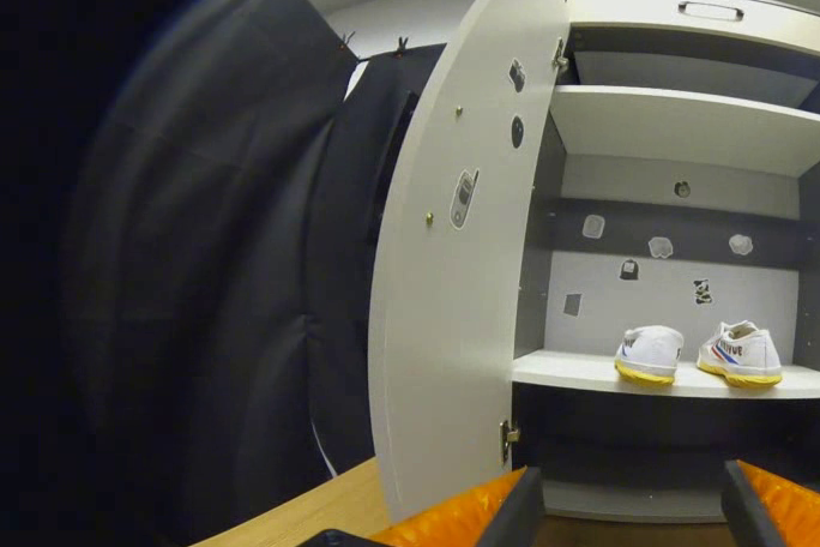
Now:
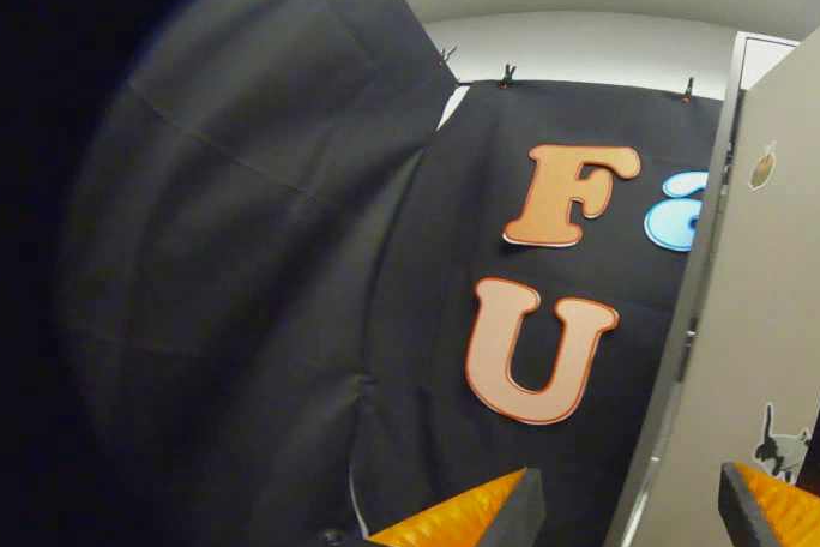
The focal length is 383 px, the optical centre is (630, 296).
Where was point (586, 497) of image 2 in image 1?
hidden
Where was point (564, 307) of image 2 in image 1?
hidden
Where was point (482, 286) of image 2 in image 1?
hidden
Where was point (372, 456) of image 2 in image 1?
[324, 391]
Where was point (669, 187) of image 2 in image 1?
hidden
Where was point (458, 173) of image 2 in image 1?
[364, 134]
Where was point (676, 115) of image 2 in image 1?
hidden
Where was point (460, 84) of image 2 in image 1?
[361, 60]
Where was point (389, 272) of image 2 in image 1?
[317, 225]
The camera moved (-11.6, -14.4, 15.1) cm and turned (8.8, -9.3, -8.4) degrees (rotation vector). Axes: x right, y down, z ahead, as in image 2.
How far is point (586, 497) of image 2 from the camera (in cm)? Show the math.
In image 1: hidden, so can't triangulate
Depth by eye ≈ 75.8 cm
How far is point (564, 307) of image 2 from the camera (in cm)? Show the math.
In image 1: hidden, so can't triangulate
Depth by eye ≈ 83.2 cm
